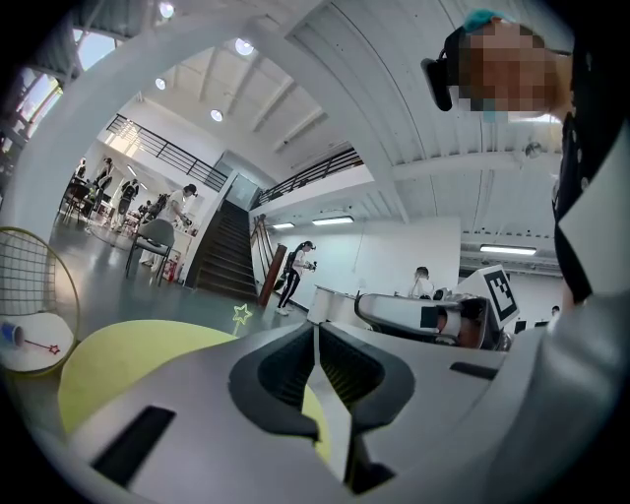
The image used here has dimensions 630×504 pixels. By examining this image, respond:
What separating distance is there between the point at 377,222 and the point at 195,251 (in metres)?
3.341

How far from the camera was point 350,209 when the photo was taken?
3.100 metres

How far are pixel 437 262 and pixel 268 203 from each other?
450.3cm

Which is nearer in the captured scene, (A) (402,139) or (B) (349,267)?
(A) (402,139)

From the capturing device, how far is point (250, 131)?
5280 mm

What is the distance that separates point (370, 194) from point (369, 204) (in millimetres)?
304

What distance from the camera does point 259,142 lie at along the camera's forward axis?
18.534 feet

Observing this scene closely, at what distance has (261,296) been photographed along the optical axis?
2.599 meters

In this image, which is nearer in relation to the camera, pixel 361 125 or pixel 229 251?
pixel 361 125

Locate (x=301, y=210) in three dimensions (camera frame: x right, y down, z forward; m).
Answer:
(-0.357, -1.120, 3.875)

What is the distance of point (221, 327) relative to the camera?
1262 mm

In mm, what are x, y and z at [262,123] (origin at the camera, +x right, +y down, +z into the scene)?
(-2144, -5239, 4759)

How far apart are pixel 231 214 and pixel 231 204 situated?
3.280 ft

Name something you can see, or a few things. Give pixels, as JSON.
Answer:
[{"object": "yellow-green star", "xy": [242, 313]}]

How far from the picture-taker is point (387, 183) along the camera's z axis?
1789 mm

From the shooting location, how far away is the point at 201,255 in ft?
6.369

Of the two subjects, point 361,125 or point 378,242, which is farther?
point 378,242

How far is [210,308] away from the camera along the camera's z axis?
1.517 metres
